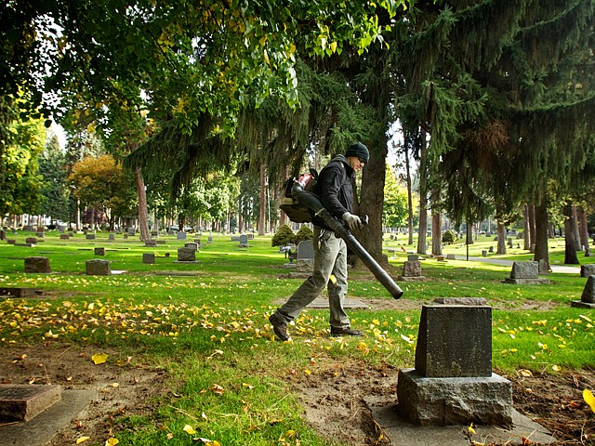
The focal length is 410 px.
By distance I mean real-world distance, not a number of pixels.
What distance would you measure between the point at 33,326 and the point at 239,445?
4452 millimetres

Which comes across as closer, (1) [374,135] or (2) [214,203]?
(1) [374,135]

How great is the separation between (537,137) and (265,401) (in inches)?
483

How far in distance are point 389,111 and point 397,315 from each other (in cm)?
840

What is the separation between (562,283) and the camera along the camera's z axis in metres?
13.8

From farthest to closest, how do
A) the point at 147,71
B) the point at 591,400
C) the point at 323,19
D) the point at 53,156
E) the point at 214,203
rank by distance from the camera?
the point at 53,156 → the point at 214,203 → the point at 147,71 → the point at 323,19 → the point at 591,400

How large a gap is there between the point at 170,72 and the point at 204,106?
2.71 ft

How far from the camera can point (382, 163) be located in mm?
14557

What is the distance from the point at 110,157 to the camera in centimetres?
4576

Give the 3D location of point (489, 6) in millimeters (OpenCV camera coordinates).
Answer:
(5135, -5811, 11116)

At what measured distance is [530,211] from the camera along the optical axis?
3617 centimetres

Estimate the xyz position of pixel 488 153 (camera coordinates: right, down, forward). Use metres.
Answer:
(5.89, -2.14, 12.80)

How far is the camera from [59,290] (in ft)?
30.2

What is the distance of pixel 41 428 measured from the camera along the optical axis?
278cm

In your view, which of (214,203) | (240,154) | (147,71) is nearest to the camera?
(147,71)

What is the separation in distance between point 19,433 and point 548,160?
14101 millimetres

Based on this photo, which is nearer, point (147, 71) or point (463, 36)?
point (147, 71)

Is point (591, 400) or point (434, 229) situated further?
point (434, 229)

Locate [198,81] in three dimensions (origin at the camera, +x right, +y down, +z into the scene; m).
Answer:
(-1.71, -2.45, 7.07)

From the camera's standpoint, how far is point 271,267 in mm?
17121

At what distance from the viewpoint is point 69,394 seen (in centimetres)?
340

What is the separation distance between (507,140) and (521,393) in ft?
34.3

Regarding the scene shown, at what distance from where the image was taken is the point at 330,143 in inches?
476
